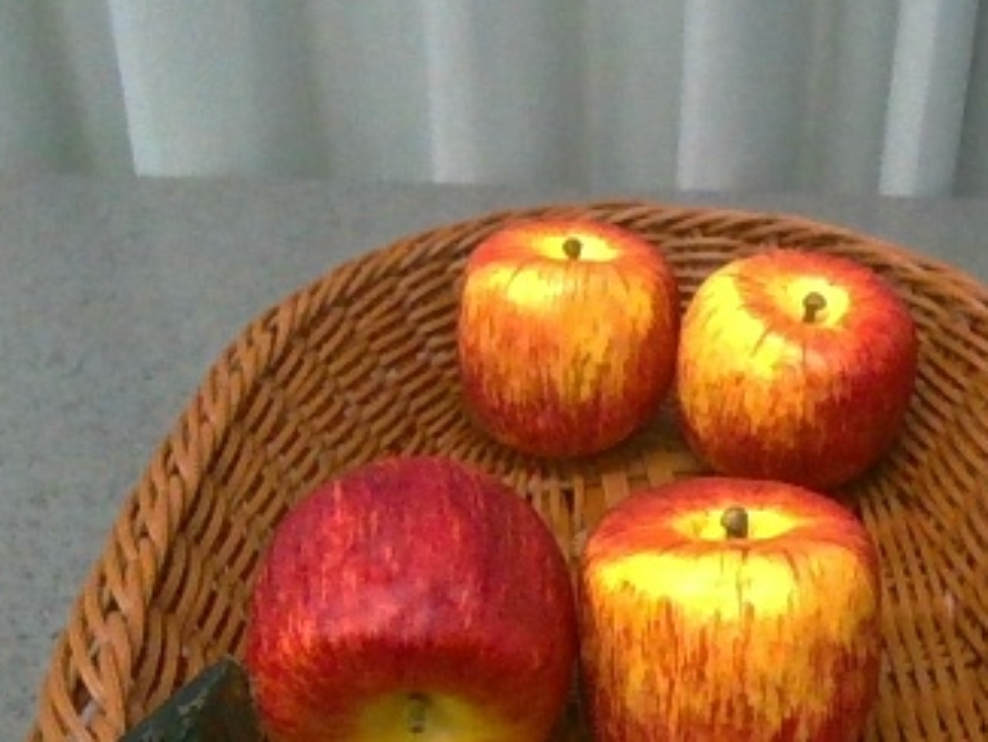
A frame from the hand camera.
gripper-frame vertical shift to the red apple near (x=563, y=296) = 78mm down.
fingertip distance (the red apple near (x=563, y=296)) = 264mm.
